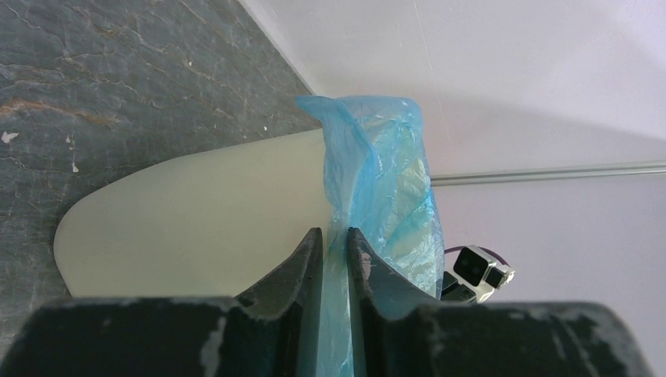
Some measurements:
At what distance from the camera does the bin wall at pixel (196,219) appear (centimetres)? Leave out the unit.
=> 20.0
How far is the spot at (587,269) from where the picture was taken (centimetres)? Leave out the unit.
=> 86.3
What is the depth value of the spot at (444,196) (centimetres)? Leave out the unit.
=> 107.9
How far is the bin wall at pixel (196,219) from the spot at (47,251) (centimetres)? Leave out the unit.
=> 16.6
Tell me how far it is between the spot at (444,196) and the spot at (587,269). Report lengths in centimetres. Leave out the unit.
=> 41.2
